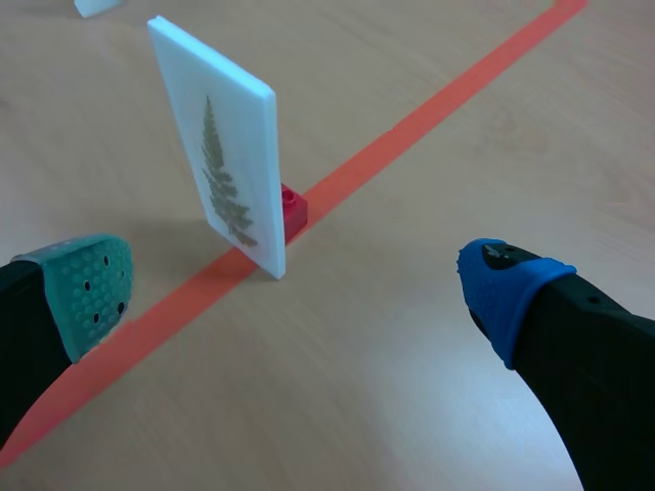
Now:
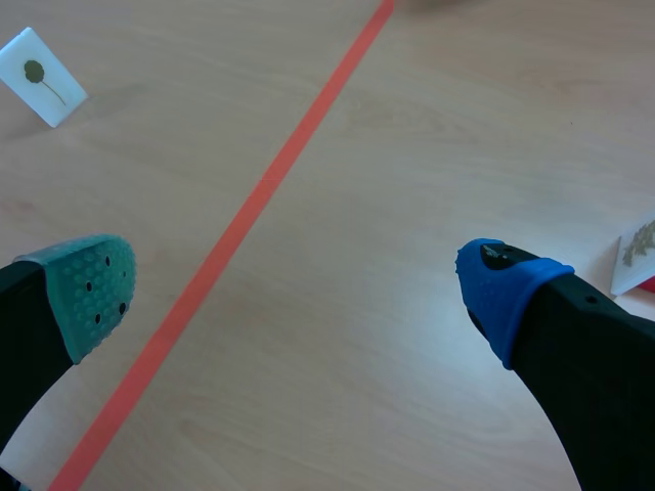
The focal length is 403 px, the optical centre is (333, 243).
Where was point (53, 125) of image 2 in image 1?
[84, 15]
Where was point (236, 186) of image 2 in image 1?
[285, 176]
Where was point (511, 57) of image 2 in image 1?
out of view
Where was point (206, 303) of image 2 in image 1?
[167, 346]
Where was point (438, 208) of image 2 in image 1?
hidden
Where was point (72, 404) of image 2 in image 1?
out of view
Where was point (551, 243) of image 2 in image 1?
out of view
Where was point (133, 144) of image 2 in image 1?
hidden
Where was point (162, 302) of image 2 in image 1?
hidden
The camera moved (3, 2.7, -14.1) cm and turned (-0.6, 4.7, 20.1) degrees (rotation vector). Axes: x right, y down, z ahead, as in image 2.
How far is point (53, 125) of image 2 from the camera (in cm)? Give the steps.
Match in image 1: (84, 15)
Lens distortion: small
Without the rotation = (84, 15) rotated by (0.6, -4.7, -20.1) degrees = (-35, 107)
Parallax in x = -35 − 53 = -88 px
Pixels from centre = -35 − 333 = -368 px
Depth = (focal length × move right − pixels from centre × move ahead) / parallax = (403 × 3 − (-368) × (-14.1)) / (-88) = (1209 − 5188.8) / (-88) = -3979.8 / (-88) = 45.2 cm
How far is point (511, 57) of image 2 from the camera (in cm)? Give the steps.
Match in image 1: out of view, so can't triangulate
Depth by eye ≈ 45.0 cm
